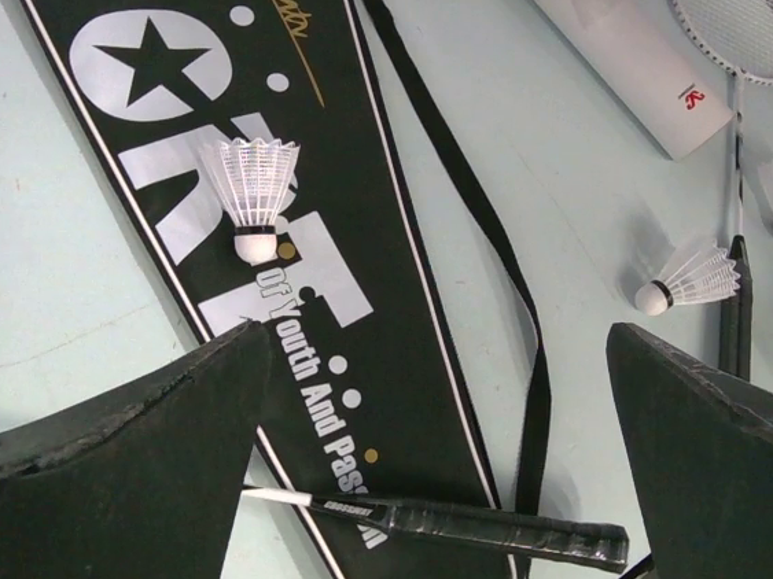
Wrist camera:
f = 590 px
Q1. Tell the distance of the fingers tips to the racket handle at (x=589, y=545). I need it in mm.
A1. about 300 mm

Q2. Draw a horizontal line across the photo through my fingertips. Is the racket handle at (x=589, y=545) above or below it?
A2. below

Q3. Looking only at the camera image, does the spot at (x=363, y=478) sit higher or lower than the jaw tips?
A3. lower

